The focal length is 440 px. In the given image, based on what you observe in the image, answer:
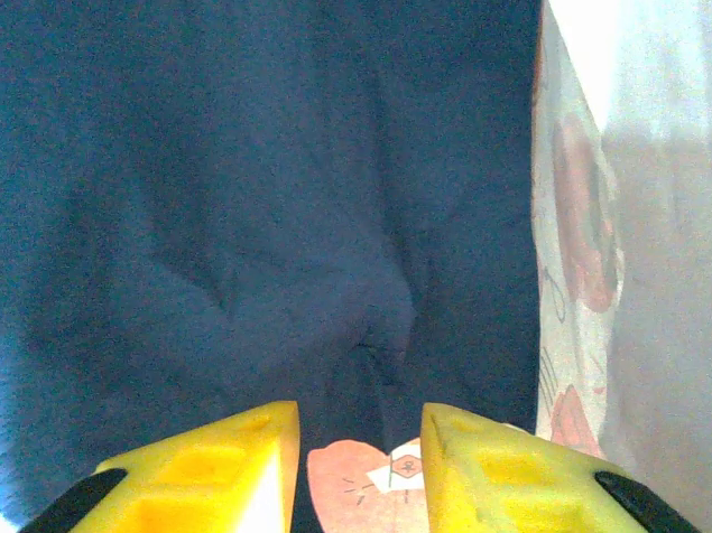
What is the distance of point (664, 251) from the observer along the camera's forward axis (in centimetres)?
7.9

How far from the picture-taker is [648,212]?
0.082 metres

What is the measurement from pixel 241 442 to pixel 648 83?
9.2cm

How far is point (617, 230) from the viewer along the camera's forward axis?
0.093 meters

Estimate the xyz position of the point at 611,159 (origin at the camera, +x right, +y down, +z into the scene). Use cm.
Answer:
(5.2, -2.2, 8.9)

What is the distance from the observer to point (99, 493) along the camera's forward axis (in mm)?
58

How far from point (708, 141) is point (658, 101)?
0.013m

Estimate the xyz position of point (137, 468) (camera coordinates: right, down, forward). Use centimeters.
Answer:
(-3.2, 3.0, 6.4)

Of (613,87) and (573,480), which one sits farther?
(613,87)

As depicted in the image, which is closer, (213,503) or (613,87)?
(213,503)

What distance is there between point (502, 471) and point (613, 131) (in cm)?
6.8

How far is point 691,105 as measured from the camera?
0.067 meters

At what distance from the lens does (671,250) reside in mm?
77

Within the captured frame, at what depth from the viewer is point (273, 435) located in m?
0.075

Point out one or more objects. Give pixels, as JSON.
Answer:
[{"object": "blue sheet", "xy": [278, 199]}]

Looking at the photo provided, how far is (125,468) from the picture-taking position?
0.210ft
